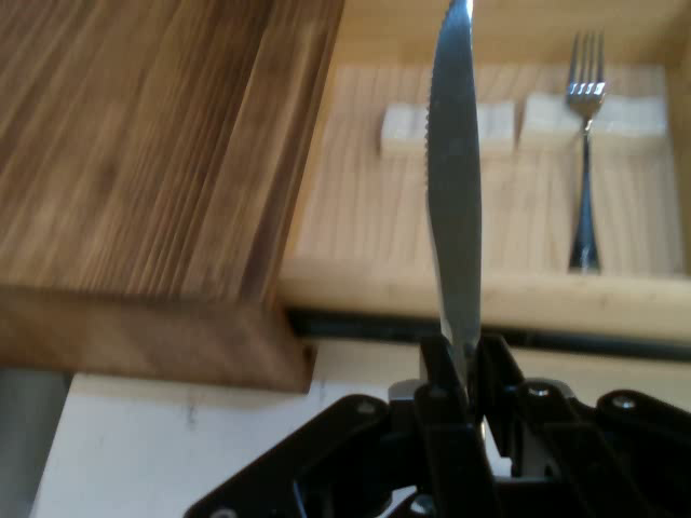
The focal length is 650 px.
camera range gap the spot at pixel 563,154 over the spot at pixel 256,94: 2.9 in.
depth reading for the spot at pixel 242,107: 17.4 in.
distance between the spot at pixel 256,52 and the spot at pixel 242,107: 2.1 in.
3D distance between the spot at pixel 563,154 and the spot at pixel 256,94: 9.7 in.
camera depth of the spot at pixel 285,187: 15.8 in.
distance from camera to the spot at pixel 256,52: 18.4 in.
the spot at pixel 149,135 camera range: 17.3 in.
